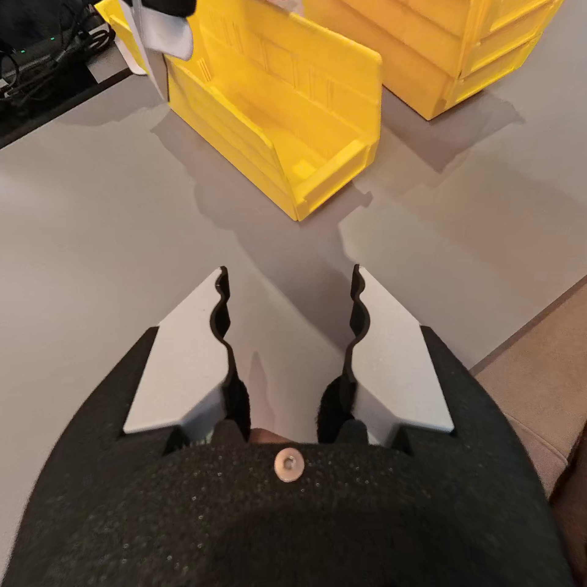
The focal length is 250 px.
depth of the smooth grey tabletop near x=95, y=238
I need it in centimetres.
28 centimeters.
How far is the point at x=59, y=205 from where the picture was taken (centimetres)?
30 centimeters.
Looking at this photo, what's the depth of the single long yellow plastic bin near x=286, y=127 (centimetres)?
29 centimeters.
Which object lies further away from the lens, the point at x=112, y=86 or the point at x=86, y=585?
The point at x=112, y=86.
How far back from the point at x=146, y=398 is the point at x=14, y=105 along the optical axis (centimetres)?
32 centimeters.
If you measured from the camera, would the point at x=479, y=116 or the point at x=143, y=32 be closer?
The point at x=143, y=32.
Between the single long yellow plastic bin near x=286, y=127 and the smooth grey tabletop near x=95, y=238, how far is it (centimetres)?
26 centimeters.
